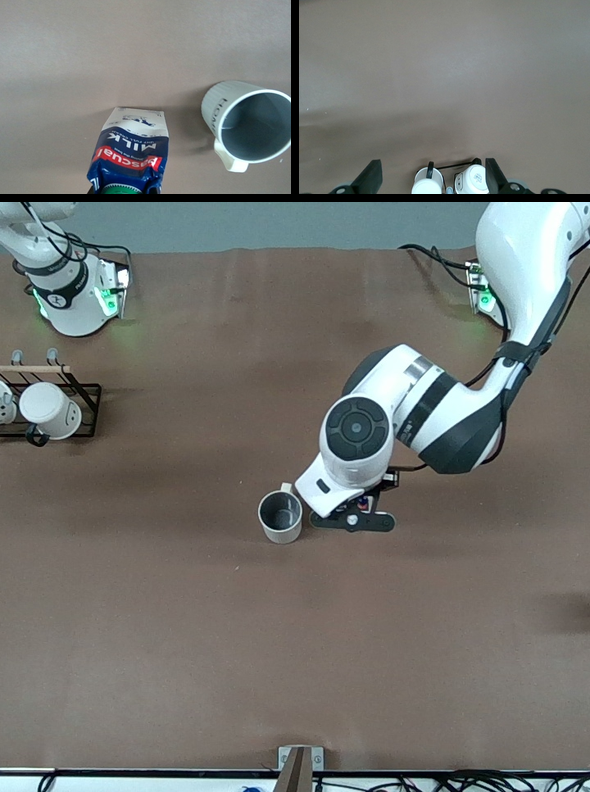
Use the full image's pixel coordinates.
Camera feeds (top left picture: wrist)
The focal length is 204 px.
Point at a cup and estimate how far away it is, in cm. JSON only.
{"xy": [252, 125], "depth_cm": 28.1}
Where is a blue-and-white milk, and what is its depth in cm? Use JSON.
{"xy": [131, 152], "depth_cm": 16.7}
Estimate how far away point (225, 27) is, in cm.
26.8
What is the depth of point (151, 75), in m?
0.297
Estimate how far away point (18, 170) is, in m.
0.373
